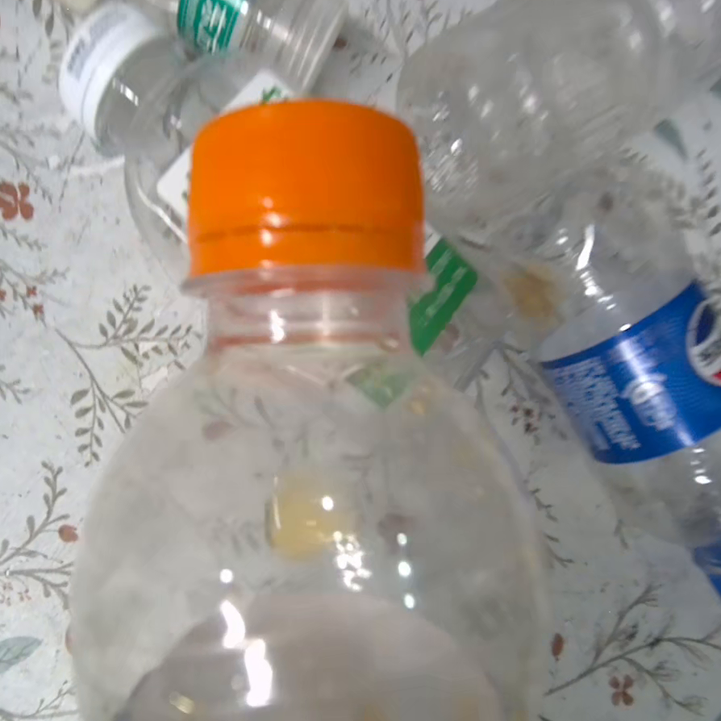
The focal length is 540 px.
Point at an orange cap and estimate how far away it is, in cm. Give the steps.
Location: (308, 180)
Edge pixels: (191, 190), (421, 185)
Size in pixels = √((421 - 191)² + (190 - 185)²) = 230 px
True size ≈ 3.1 cm
Depth = focal length × true size / size in pixels = 540 × 3.1 / 230 = 7.3 cm
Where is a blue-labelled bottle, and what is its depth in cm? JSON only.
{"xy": [689, 439], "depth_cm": 17.3}
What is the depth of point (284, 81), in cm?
18.4
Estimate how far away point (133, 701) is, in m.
0.061
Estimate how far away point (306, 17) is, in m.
0.178
